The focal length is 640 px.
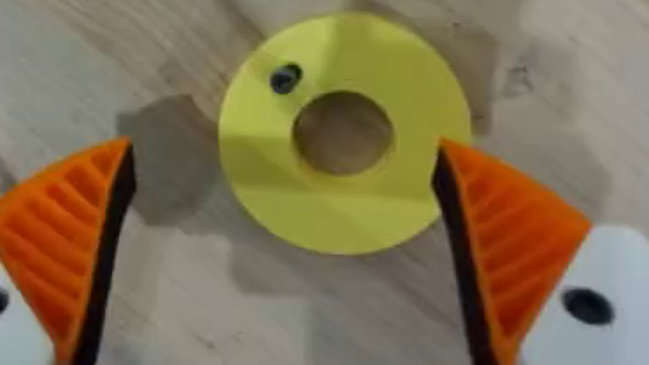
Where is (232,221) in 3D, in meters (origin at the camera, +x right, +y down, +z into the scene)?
(-0.038, 0.016, 0.264)

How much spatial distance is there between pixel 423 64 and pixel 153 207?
0.405ft

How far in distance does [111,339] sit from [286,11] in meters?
0.165

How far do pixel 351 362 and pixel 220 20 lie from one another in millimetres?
156

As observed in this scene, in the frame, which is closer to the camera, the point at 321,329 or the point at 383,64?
the point at 383,64

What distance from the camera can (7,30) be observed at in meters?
0.237

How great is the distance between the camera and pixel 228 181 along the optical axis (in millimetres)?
258

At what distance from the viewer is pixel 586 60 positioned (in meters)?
0.239

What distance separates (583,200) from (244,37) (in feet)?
0.473

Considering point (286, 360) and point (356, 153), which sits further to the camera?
point (286, 360)

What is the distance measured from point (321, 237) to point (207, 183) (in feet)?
0.169

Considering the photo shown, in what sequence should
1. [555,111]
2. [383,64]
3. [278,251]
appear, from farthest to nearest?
[278,251], [555,111], [383,64]

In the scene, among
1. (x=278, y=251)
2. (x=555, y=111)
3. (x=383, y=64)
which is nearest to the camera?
(x=383, y=64)

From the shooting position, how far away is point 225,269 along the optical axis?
27.2 cm

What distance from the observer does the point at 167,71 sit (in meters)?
0.242

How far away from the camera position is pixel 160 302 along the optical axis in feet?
0.913

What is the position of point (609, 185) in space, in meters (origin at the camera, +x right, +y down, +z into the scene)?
(0.108, 0.000, 0.255)

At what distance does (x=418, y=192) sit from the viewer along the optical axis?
24.1 centimetres

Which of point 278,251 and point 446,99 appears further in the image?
point 278,251

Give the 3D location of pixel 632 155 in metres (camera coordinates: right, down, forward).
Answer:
(0.114, -0.011, 0.251)

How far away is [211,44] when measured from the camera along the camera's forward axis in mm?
239

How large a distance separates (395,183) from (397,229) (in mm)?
18

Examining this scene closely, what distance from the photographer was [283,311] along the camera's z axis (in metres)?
0.278
